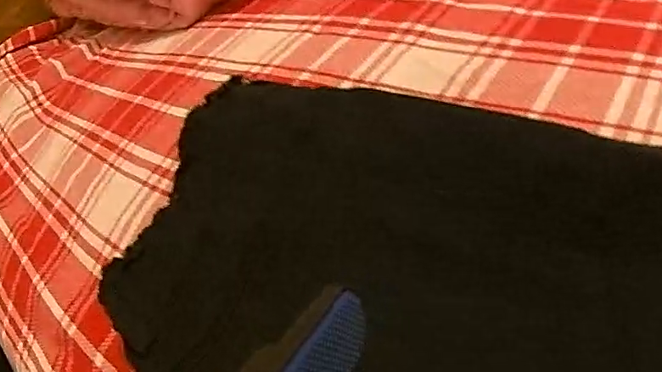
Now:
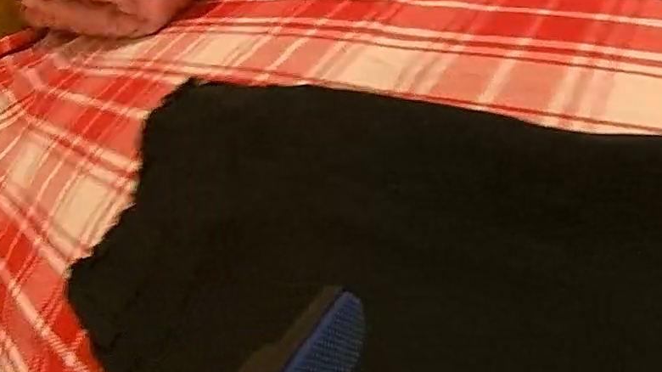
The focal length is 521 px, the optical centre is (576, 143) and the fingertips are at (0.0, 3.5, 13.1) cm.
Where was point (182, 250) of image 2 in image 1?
[224, 255]
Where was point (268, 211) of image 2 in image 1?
[317, 218]
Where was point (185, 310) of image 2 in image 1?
[227, 319]
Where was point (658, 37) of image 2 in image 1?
out of view
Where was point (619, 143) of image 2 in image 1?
out of view
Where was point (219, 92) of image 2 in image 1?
[262, 91]
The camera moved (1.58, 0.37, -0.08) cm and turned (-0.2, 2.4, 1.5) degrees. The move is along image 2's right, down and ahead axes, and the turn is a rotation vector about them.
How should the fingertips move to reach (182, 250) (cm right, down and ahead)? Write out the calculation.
In image 1: (224, 255)
Lens distortion: too large to triangulate
Estimated depth ~ 16.3 cm
Right of the camera ~ -15.9 cm
Down from the camera ~ 4.3 cm
From the fingertips = (right, down, depth) - fingertips = (-15.9, 4.3, 16.3) - (0.0, 3.5, 13.1) = (-15.9, 0.8, 3.2) cm
Between the fingers? no
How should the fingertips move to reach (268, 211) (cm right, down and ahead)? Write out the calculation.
In image 1: (317, 218)
Lens distortion: too large to triangulate
Estimated depth ~ 18.0 cm
Right of the camera ~ -12.3 cm
Down from the camera ~ 2.7 cm
From the fingertips = (right, down, depth) - fingertips = (-12.3, 2.7, 18.0) - (0.0, 3.5, 13.1) = (-12.3, -0.8, 4.9) cm
Between the fingers? no
